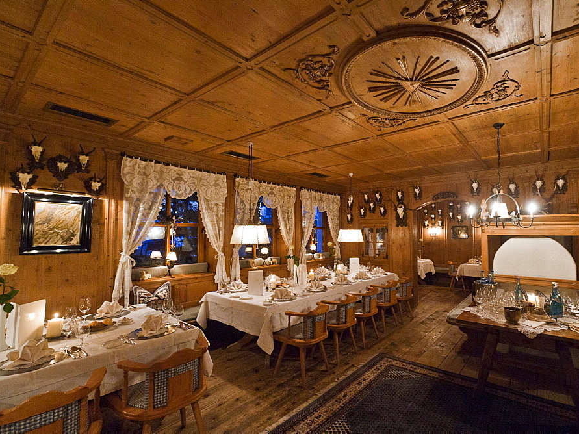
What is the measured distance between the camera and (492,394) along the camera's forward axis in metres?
2.97

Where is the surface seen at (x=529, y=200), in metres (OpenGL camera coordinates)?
(4.51, 0.31, -5.40)

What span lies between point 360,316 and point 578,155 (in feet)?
14.7

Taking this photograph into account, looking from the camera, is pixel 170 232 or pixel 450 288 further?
pixel 450 288

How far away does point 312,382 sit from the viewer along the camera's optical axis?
326 centimetres

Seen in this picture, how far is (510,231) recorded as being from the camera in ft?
14.3

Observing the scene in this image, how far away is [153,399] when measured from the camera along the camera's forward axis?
1.95m

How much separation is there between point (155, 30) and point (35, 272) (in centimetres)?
324

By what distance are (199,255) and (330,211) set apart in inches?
143

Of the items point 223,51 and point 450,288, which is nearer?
point 223,51

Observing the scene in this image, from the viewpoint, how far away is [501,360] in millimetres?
2890

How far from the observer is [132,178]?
4342mm

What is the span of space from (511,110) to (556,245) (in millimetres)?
2706

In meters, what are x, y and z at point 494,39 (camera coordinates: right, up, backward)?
(1.37, 1.19, -1.94)

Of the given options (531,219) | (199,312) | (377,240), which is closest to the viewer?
(531,219)

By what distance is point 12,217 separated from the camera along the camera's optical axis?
11.5 ft

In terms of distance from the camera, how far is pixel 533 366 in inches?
108

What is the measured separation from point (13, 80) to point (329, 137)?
3.23 metres

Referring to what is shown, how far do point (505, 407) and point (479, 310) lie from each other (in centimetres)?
92

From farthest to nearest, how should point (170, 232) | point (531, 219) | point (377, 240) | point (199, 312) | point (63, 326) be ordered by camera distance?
point (377, 240)
point (170, 232)
point (199, 312)
point (531, 219)
point (63, 326)

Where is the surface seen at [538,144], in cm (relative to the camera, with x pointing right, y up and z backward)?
(364, 106, -420)

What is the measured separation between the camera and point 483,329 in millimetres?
2897

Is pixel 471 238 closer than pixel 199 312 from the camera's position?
No
